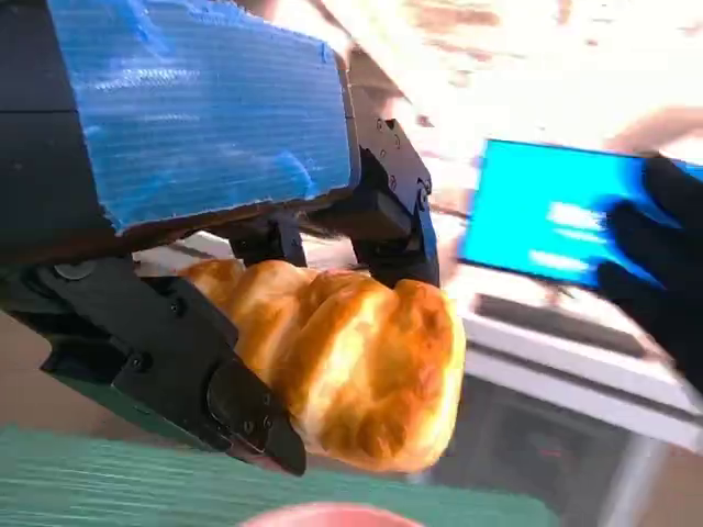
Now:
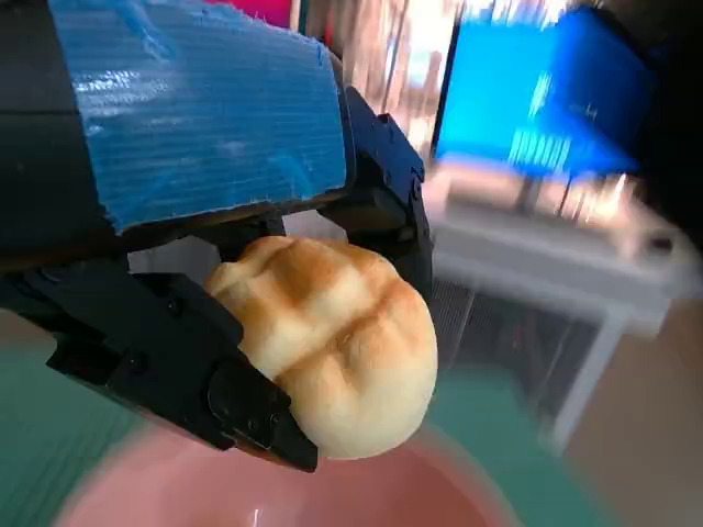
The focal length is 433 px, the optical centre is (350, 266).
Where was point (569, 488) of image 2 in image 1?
out of view
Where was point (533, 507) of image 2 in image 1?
out of view
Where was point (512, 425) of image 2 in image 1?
out of view
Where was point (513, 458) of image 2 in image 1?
out of view
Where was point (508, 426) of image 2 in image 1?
out of view
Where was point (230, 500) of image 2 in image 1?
out of view
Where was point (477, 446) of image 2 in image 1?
out of view
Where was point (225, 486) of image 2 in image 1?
out of view
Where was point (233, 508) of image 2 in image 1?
out of view
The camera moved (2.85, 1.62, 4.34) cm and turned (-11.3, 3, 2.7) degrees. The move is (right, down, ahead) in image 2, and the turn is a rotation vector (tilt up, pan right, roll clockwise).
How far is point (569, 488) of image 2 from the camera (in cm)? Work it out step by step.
Same point in image 1: out of view, so can't triangulate
Depth ~ 37.4 cm
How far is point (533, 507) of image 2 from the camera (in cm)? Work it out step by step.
Same point in image 1: out of view, so can't triangulate
Depth ~ 34.6 cm
